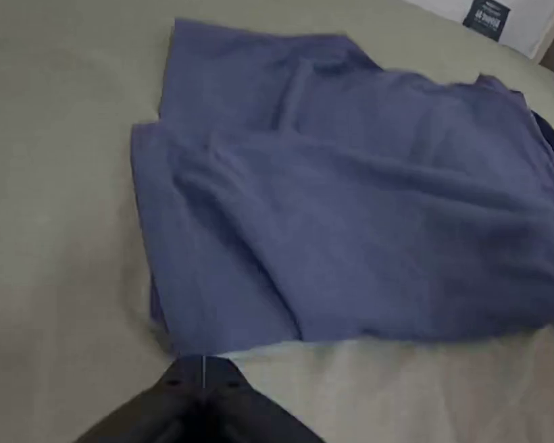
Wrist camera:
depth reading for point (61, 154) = 23 centimeters
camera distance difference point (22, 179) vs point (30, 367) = 6 centimeters
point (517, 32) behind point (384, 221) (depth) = 86 centimeters
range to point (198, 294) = 20 centimeters
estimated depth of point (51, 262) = 18 centimeters
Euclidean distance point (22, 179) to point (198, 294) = 13 centimeters
